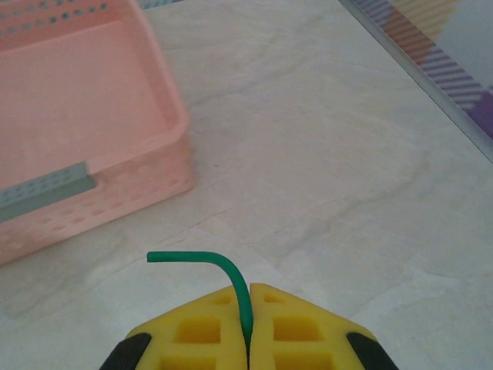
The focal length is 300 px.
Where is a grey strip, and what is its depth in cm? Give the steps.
Pixel: (62, 184)
Opposite edges: (38, 178), (48, 204)
Apparent span = √((48 − 38)² + (204 − 178)²) = 28 px
Real span ≈ 1.6 cm
Depth = focal length × real span ÷ apparent span = 300 × 1.6 ÷ 28 = 17.1 cm
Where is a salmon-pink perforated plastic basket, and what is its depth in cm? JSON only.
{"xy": [95, 149], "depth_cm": 27.5}
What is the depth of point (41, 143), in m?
0.280
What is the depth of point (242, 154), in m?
0.271
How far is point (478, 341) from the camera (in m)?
0.193
